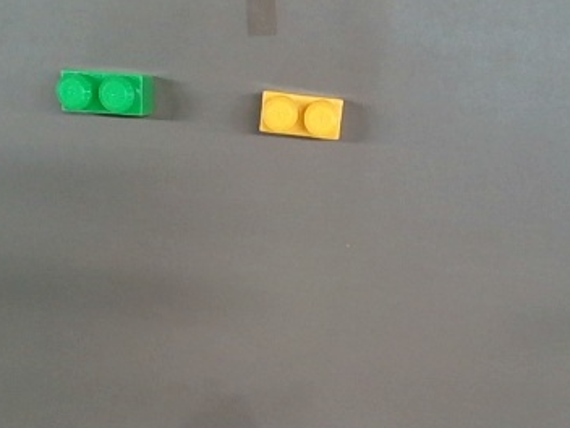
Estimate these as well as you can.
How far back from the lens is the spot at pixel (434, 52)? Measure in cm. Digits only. 51.7
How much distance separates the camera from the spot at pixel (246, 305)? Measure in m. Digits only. 0.562
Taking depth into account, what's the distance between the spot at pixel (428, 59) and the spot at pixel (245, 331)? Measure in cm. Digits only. 28.2
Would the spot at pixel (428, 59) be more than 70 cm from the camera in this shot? no
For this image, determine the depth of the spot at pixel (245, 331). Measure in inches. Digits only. 22.3
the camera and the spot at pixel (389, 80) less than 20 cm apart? no
